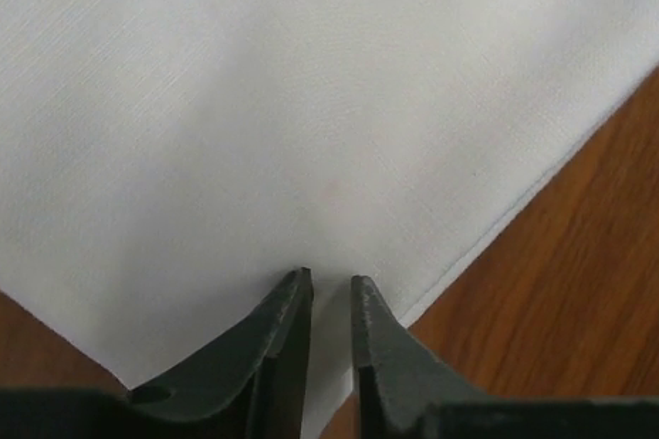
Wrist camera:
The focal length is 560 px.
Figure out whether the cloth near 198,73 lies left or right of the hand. Looks like left.
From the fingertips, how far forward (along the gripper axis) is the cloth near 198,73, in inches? About 1.1 in, forward only.
